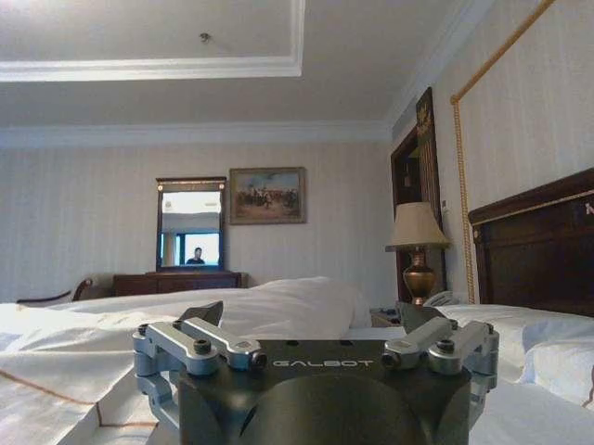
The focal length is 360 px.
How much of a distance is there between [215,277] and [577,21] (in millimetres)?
2835

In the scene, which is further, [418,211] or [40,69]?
[40,69]

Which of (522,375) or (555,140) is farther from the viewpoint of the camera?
(555,140)

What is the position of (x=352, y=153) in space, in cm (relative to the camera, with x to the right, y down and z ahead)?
(63.9, -77.0, 389.2)

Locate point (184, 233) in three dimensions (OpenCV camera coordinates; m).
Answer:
(-1.113, 0.083, 3.736)

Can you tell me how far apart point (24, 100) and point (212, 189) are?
1.835 meters

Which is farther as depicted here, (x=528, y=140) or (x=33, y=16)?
(x=33, y=16)

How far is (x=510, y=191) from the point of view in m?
1.772

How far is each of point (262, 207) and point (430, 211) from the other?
6.015 feet

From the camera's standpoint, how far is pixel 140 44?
2715 mm

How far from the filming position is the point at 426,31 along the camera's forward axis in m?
2.490

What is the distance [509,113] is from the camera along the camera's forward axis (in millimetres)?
1776

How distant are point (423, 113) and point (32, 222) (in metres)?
3.951

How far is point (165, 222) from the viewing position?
3.742 metres

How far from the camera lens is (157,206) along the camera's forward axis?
378.4 cm

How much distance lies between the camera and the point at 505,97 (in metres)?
1.811

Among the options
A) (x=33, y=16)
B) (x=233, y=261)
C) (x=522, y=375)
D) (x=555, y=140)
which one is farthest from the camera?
(x=233, y=261)

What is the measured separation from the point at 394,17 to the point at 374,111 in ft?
4.519

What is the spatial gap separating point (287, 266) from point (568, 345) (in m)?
2.985

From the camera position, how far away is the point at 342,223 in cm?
378.8

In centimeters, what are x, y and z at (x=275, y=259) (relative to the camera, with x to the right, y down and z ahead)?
(-17.7, 34.9, 373.1)

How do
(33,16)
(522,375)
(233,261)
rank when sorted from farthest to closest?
(233,261) → (33,16) → (522,375)

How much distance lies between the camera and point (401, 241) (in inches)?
94.99
